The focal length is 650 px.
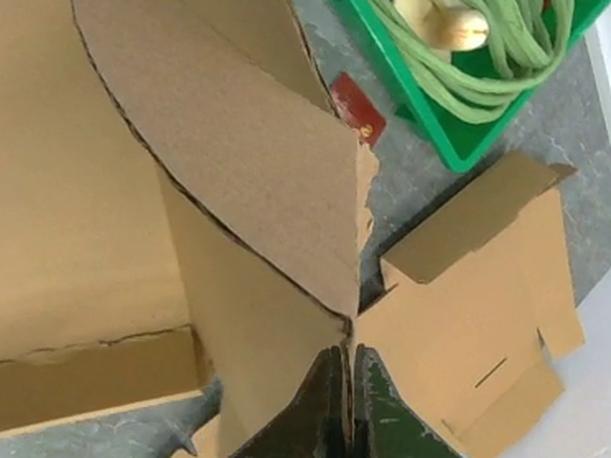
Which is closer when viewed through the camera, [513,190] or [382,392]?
[382,392]

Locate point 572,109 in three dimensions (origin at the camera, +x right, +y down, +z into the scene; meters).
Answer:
(0.297, -0.133, 0.708)

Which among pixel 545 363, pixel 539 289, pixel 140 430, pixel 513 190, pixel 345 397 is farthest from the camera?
pixel 545 363

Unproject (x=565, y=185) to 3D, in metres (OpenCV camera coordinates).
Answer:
(0.313, -0.053, 0.760)

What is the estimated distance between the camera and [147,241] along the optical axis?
1.352 ft

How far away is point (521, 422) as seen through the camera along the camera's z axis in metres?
0.862

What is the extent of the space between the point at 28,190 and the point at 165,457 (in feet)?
0.980

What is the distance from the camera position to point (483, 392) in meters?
0.838

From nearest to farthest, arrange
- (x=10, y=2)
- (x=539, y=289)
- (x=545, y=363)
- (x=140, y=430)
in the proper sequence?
(x=10, y=2) → (x=140, y=430) → (x=539, y=289) → (x=545, y=363)

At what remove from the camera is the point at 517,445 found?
86.9 cm

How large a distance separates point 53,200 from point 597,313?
805 mm

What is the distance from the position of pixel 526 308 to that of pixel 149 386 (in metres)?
0.556

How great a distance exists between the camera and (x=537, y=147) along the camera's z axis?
2.291 feet

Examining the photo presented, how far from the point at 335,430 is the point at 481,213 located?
531 mm

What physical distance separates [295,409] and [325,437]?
1.3 centimetres

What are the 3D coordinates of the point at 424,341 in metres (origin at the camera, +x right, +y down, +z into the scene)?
(0.135, 0.128, 0.720)

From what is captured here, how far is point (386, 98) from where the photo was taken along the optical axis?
1.822 feet

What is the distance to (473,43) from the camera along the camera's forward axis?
470 mm

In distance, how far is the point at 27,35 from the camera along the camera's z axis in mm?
335

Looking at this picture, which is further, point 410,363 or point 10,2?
point 410,363

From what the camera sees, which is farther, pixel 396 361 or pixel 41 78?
pixel 396 361

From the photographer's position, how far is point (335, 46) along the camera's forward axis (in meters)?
0.510

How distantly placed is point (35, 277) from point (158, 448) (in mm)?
229
